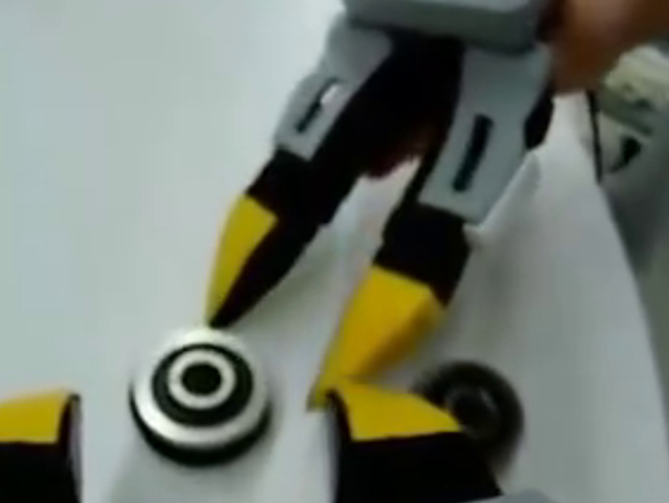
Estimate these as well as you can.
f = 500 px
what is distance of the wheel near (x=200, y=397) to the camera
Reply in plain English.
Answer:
It's about 0.141 m away.
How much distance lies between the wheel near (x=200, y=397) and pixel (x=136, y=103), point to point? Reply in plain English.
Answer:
Looks like 0.211 m.
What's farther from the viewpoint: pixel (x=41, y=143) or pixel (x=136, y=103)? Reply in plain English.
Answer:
The more distant is pixel (x=136, y=103).
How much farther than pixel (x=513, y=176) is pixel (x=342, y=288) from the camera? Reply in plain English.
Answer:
Pixel (x=342, y=288) sits 0.060 m further back.
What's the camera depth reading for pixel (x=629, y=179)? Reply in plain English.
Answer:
Its depth is about 0.273 m.
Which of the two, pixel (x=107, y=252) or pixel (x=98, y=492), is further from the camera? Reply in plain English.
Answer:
Pixel (x=107, y=252) lies farther out.
